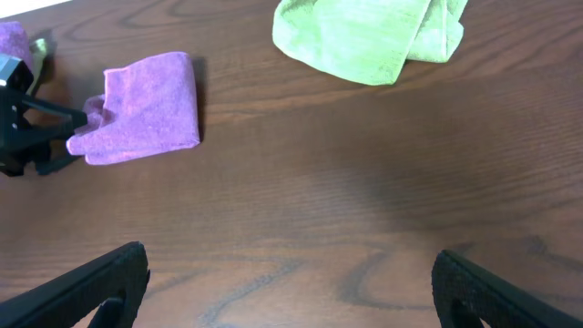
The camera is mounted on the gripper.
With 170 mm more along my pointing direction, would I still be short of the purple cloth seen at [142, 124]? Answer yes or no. yes
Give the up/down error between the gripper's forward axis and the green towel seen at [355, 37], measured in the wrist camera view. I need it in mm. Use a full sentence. The TCP, moving up or down in the tool frame to center on the green towel seen at [355, 37], needs to go 61 mm up.
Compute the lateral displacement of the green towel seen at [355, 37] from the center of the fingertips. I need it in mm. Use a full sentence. Taken left-right from the claw, the green towel seen at [355, 37] is located 80 mm right.
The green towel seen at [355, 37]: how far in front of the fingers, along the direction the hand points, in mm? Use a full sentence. Counting only the direction the gripper points, the green towel seen at [355, 37] is ahead of the jaw tips by 320 mm.
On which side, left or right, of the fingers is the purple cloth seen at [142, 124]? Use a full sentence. The lateral correction needed for the purple cloth seen at [142, 124] is to the left.
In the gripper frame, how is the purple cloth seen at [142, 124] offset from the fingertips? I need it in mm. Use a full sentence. In the gripper's frame, the offset from the fingertips to the purple cloth seen at [142, 124] is 182 mm left, 36 mm down and 275 mm forward.
